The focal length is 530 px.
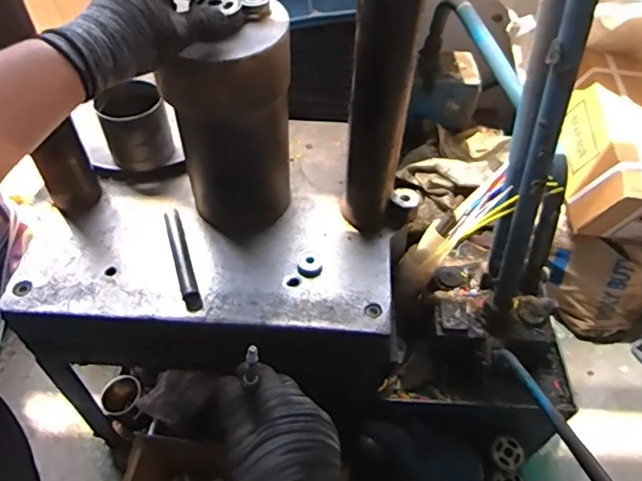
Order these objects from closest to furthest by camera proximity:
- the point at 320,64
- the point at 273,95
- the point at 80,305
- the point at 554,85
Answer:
the point at 554,85 → the point at 273,95 → the point at 80,305 → the point at 320,64

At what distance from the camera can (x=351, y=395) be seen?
2.191ft

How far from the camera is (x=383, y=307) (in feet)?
2.023

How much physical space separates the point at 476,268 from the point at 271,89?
393 mm

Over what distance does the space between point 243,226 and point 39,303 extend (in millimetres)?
253

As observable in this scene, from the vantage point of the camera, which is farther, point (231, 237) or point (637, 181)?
point (637, 181)

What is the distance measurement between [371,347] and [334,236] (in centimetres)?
14.9

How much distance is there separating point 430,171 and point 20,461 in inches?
26.13

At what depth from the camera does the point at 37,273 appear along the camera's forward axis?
0.634 metres

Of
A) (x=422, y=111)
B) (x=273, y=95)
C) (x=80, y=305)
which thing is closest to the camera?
(x=273, y=95)

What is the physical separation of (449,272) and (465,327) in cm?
8.8

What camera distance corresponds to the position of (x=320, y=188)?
0.736 m

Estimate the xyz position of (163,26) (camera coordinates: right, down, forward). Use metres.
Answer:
(-0.129, -0.175, 0.430)

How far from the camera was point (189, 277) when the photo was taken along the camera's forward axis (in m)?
0.627

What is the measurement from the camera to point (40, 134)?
399mm

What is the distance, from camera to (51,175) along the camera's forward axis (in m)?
0.638

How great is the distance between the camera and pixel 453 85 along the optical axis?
935 mm

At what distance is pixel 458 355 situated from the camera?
751 millimetres

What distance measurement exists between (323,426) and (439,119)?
2.357 ft

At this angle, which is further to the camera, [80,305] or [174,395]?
[174,395]

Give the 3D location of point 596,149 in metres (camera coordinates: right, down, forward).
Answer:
(0.498, -0.164, 0.950)

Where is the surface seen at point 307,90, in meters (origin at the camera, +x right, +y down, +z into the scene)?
(-0.022, -0.245, 0.858)
